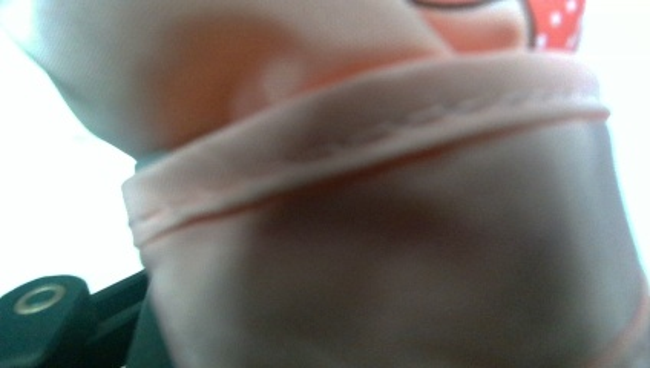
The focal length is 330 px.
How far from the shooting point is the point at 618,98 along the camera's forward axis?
314 millimetres

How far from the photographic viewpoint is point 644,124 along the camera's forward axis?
30.7cm

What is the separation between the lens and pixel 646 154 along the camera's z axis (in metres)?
0.30
